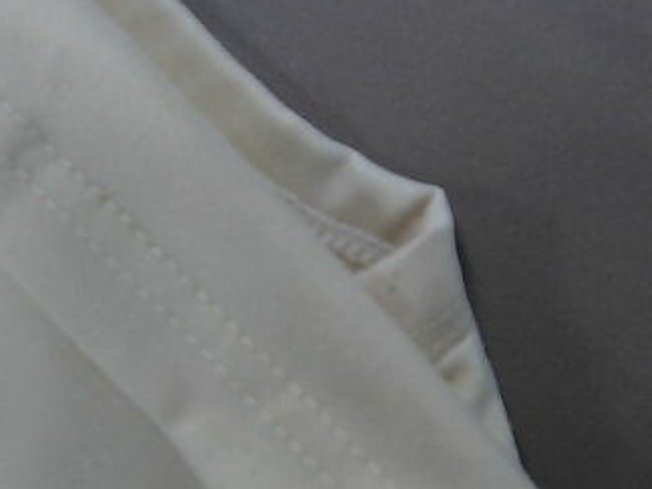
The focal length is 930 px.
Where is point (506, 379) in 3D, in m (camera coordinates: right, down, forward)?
(0.029, 0.022, 0.150)

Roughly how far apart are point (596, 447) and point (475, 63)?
6.5 cm

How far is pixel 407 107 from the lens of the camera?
6.08 inches

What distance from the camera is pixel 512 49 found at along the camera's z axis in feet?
0.496

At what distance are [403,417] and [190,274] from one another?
0.041 metres

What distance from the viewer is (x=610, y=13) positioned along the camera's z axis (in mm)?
148

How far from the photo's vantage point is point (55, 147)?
0.510ft

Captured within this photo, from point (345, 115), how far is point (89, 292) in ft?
0.167

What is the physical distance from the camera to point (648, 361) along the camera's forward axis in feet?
0.478

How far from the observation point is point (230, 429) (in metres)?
0.143

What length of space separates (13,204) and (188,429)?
48 mm

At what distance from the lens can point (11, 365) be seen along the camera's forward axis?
0.160m

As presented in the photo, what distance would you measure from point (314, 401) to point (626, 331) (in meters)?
0.051

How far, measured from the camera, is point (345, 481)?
13.6 centimetres

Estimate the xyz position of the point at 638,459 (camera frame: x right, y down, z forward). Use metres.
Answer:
(0.050, 0.034, 0.145)

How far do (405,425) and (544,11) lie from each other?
71 millimetres

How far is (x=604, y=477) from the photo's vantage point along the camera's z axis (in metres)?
0.146

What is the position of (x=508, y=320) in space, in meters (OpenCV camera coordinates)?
(0.030, 0.012, 0.150)
